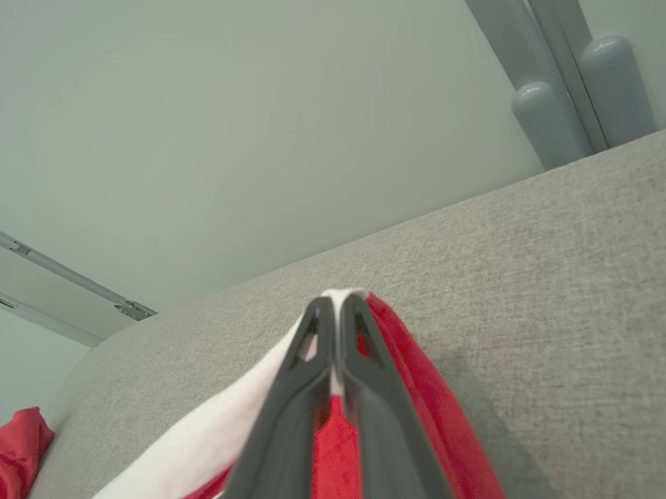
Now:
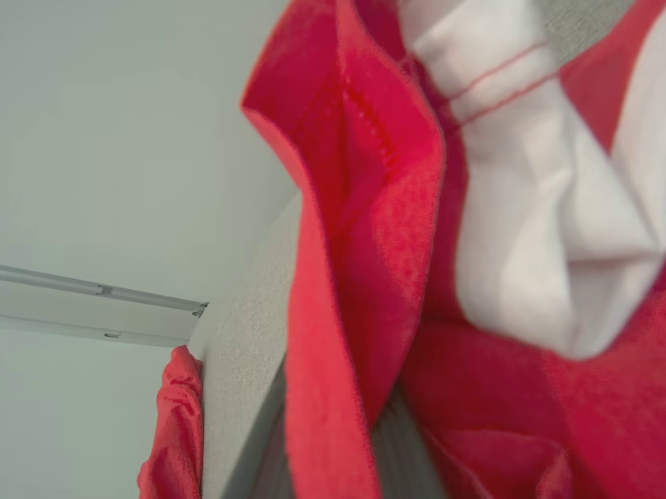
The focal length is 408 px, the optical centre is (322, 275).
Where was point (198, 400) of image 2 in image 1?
[20, 496]
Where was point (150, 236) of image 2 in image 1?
[89, 220]
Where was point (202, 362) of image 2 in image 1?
[54, 434]
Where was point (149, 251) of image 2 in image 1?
[84, 233]
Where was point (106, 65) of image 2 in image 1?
[92, 25]
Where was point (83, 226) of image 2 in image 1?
[14, 179]
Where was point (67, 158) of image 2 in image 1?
[14, 104]
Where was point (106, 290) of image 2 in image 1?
[23, 249]
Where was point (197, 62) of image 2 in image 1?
[204, 69]
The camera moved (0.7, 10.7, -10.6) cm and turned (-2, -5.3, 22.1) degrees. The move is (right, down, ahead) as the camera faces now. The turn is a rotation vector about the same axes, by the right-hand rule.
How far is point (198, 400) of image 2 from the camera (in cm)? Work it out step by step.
Same point in image 1: (20, 496)
Lens distortion: too large to triangulate
Estimated depth ≈ 46.1 cm
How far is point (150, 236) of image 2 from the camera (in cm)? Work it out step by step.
Same point in image 1: (89, 220)
Lens distortion: small
Corrected for the turn = (89, 220) rotated by (2, 5.3, -22.1) degrees = (130, 289)
Disparity in y = 289 − 236 = 53 px
Pixels from centre = 289 − 275 = 14 px
Depth = (focal length × move down − pixels from centre × move ahead) ÷ disparity = (408 × 10.7 − 14 × (-10.6)) ÷ 53 = (4365.6 − (-148.4)) ÷ 53 = 4514 ÷ 53 = 85.2 cm
